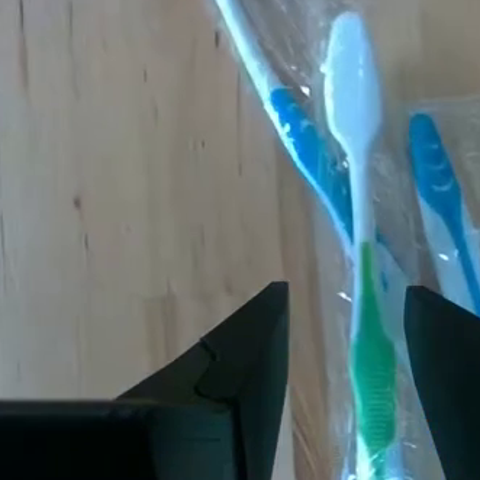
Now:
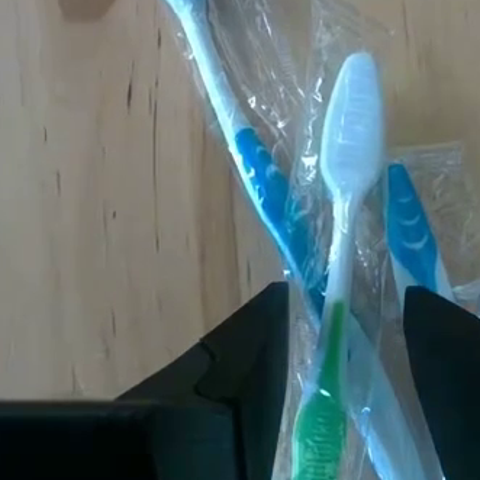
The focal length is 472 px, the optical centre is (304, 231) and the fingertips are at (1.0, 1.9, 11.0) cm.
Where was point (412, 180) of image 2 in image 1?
[438, 128]
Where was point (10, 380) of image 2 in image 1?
[116, 284]
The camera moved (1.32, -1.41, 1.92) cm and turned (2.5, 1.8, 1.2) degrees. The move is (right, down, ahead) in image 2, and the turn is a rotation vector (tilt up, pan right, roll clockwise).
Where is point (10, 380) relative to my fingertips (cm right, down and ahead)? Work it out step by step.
Match in image 1: (116, 284)
Lens distortion: small
Corrected for the turn = (116, 284) rotated by (-2.5, -1.8, -1.2) degrees = (99, 310)
Shift in x = 99 - 10 = 89 px
Pixels from centre = 99 - 304 = -205 px
Depth = (focal length × move right - pixels from centre × move ahead) / shift = (472 × 1.32 - (-205) × 1.92) / 89 = (623.04 - (-393.6)) / 89 = 1016.64 / 89 = 11.4 cm
Right of the camera ≈ -7.2 cm
Down from the camera ≈ 3.7 cm
From the fingertips = (right, down, depth) - fingertips = (-7.2, 3.7, 11.4) - (1.0, 1.9, 11.0) = (-8.2, 1.8, 0.4) cm
Would the fingertips close on that exact spot? no
